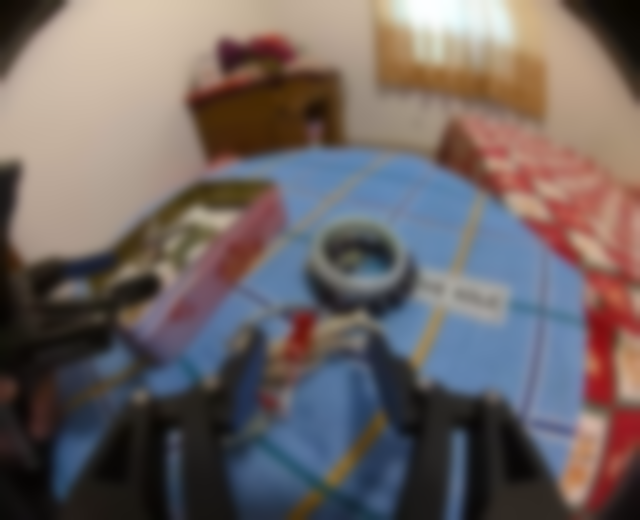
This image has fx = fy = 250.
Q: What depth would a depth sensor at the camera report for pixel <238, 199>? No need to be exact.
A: Around 280 millimeters.
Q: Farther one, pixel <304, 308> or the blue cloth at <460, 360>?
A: Pixel <304, 308>.
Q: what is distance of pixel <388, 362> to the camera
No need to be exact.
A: Around 88 millimeters.
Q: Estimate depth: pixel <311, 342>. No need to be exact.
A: Around 135 millimeters.
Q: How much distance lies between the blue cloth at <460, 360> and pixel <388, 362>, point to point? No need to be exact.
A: Around 72 millimeters.
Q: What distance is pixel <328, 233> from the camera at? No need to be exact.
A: Around 189 millimeters.
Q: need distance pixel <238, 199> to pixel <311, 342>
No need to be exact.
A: Around 214 millimeters.
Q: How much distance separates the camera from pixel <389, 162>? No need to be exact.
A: Around 331 millimeters.
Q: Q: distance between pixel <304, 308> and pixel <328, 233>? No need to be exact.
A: Around 60 millimeters.
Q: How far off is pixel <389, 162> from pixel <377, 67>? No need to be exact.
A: Around 1878 millimeters.
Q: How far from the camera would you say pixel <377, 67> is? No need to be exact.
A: Around 1406 millimeters.
